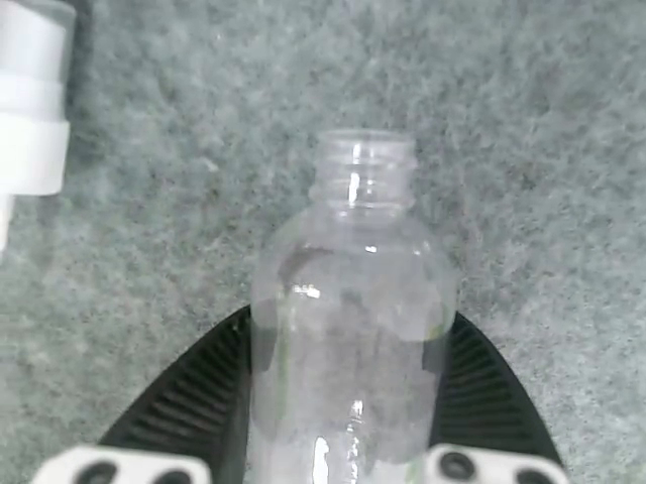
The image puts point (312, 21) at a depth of eleven centimetres.
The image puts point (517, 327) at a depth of fourteen centimetres.
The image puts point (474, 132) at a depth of twelve centimetres.
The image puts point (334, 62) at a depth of eleven centimetres.
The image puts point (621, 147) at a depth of thirteen centimetres.
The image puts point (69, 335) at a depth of thirteen centimetres.
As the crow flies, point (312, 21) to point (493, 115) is five centimetres.
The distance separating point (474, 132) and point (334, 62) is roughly four centimetres.
